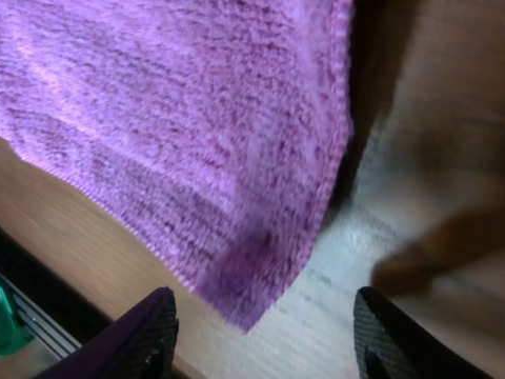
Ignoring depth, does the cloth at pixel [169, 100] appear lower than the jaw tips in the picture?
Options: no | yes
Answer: no
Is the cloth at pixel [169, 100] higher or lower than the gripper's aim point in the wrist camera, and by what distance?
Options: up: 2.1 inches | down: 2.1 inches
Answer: up: 2.1 inches
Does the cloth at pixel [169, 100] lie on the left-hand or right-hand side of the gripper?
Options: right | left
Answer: left
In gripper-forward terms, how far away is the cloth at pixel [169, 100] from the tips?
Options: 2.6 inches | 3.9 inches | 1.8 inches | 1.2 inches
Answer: 1.2 inches
